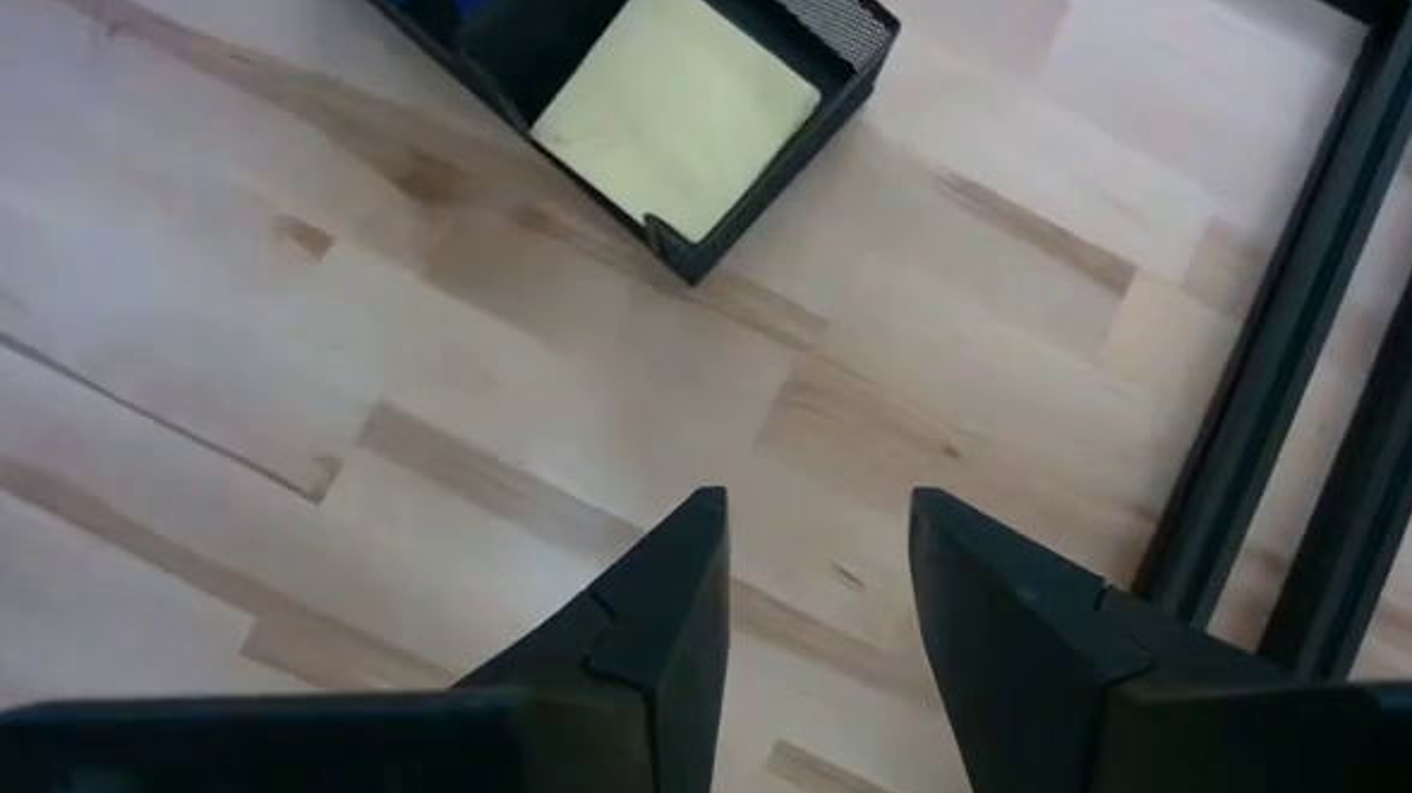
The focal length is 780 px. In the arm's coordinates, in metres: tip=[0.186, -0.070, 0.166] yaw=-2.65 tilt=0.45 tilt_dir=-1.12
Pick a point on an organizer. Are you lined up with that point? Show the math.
Organizer: at (514, 46)
Where the gripper would land: (783, 481)
Error right in the picture ≈ -0.095 m
Error up in the picture ≈ 0.151 m
Picture right, in the arm's axes = (cos(yaw), sin(yaw)) = (cos(-2.65), sin(-2.65)) = (-0.882, -0.472)
Picture up, in the arm's axes = (-sin(yaw), cos(yaw)) = (0.472, -0.882)
Move = error right * picture right + error up * picture up = -0.095 * (-0.882, -0.472) + 0.151 * (0.472, -0.882) = (0.155, -0.088) m
Target = tip + move = (0.186, -0.070) + (0.155, -0.088) = (0.341, -0.158) m
Distance to move = sqrt(0.155^2 + (-0.088)^2) = 0.178 m
Lined up (within 0.02 m)? 0.178 >= 0.02, so no
